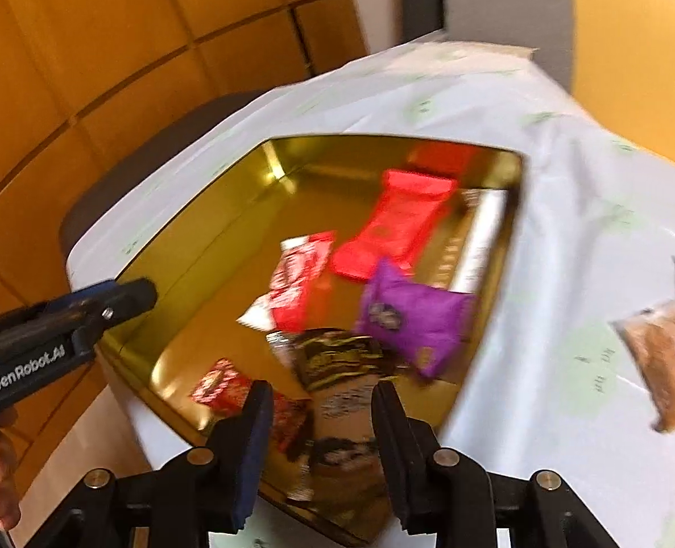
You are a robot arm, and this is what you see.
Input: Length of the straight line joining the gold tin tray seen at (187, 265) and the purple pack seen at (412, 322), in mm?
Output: 237
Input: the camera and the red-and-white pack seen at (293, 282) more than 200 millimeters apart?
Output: yes
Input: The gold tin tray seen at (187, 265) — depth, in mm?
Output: 320
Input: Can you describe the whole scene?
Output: Several wrapped packets in red, purple, brown and white lie in a shiny gold tray on a table with a pale cloth. Black gripper fingers reach in from the bottom edge, and another dark device with lettering on it comes in from the left. An orange-brown panelled surface is in the background, and another packet lies on the cloth at the right.
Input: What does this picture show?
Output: It shows a black gripper above a metallic container holding an assortment of colourful wrapped packets.
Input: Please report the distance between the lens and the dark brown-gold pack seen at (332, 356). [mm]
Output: 182
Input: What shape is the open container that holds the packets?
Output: It is roughly rectangular with rounded corners.
